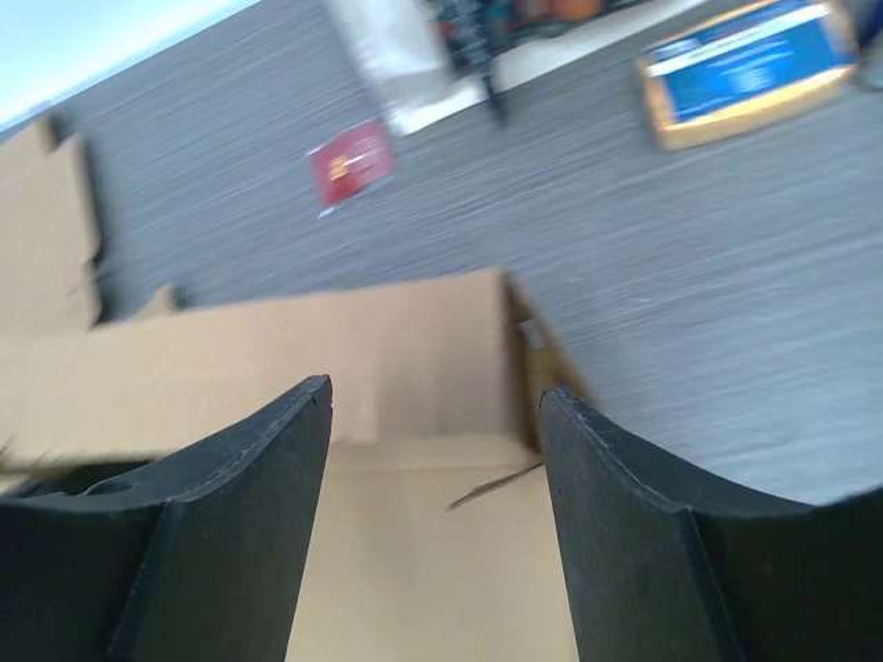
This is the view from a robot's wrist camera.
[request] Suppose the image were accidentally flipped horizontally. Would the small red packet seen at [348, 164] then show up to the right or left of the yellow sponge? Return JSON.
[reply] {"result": "right"}
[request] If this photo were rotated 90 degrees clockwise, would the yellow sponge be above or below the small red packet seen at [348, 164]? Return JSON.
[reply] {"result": "below"}
